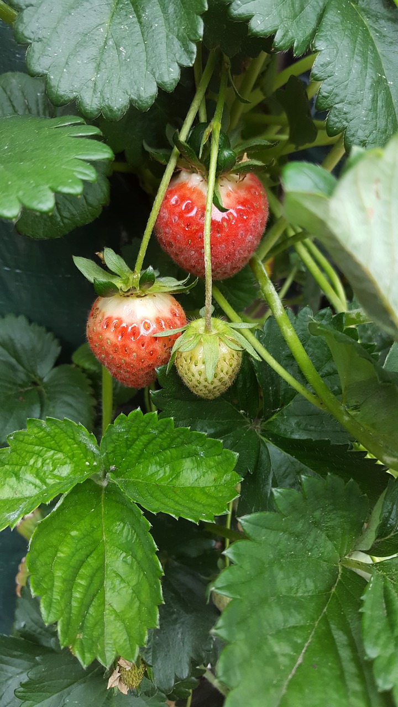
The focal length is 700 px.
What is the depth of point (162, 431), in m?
0.201
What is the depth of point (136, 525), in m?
0.194
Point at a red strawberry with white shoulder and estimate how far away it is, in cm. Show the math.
Pixel: (225, 210)
Endpoints: (203, 277), (224, 133)
Span in pixels = √((224 − 203)² + (277 − 133)²) = 146 px
Real span ≈ 4.3 cm
Depth = focal length × real span ÷ span in pixels = 700 × 4.3 ÷ 146 = 20.6 cm
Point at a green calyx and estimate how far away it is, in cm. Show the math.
Pixel: (224, 156)
Endpoints: (143, 146), (268, 161)
Span in pixels = √((268 − 143)² + (161 − 146)²) = 126 px
Real span ≈ 3.7 cm
Depth = focal length × real span ÷ span in pixels = 700 × 3.7 ÷ 126 = 20.6 cm
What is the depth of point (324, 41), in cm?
19.2
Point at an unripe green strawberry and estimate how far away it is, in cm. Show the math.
Pixel: (209, 356)
Endpoints: (189, 389), (229, 323)
Span in pixels = √((229 − 189)² + (389 − 323)²) = 77 px
Real span ≈ 2.1 cm
Depth = focal length × real span ÷ span in pixels = 700 × 2.1 ÷ 77 = 19.1 cm
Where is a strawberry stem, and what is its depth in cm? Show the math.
Pixel: (211, 189)
Endpoints: (205, 328), (224, 57)
Span in pixels = √((224 − 205)² + (328 − 57)²) = 272 px
Real span ≈ 7.5 cm
Depth = focal length × real span ÷ span in pixels = 700 × 7.5 ÷ 272 = 19.3 cm
